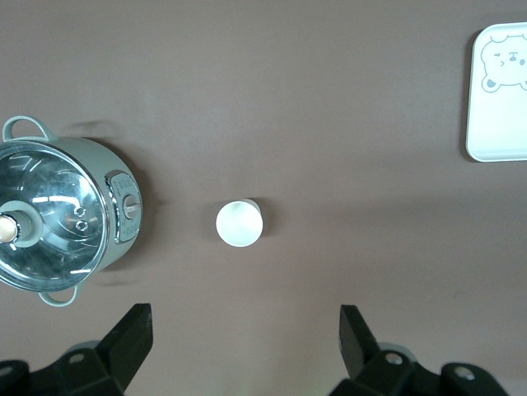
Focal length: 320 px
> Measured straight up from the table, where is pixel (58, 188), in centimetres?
6.6cm
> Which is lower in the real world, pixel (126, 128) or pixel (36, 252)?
Pixel (126, 128)
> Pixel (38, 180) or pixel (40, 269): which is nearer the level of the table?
Pixel (38, 180)
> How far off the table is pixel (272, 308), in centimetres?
0.0cm
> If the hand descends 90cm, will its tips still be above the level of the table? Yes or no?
No
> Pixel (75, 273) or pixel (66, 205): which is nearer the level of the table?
Pixel (66, 205)
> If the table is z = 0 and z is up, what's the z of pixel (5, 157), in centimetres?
10.5cm
